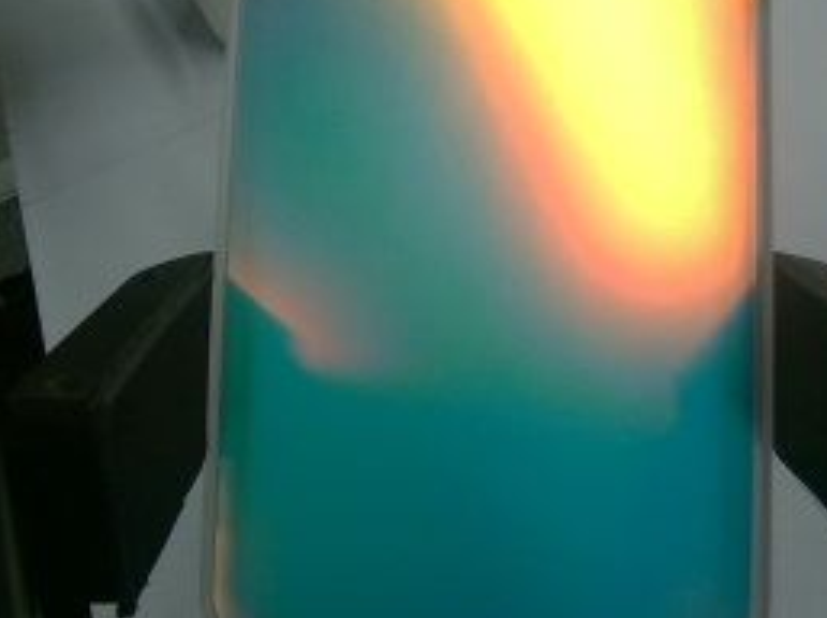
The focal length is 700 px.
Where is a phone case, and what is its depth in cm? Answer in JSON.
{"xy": [490, 416], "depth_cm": 7.9}
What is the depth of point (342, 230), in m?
0.081
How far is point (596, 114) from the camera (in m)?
0.080
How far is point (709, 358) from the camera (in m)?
0.078
